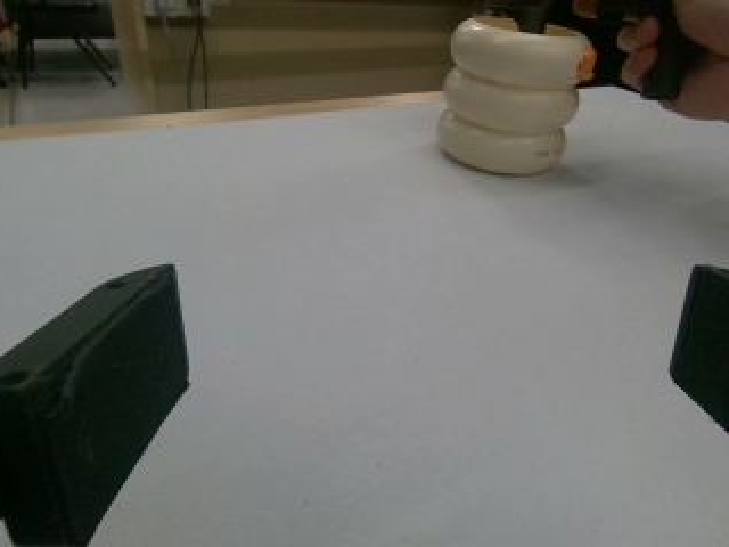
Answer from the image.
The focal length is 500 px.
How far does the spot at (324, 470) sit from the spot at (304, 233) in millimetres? 150 mm.
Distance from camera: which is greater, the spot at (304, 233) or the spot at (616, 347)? The spot at (304, 233).
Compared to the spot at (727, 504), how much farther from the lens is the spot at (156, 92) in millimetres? 1305 mm.
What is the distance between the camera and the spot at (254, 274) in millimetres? 243 mm.
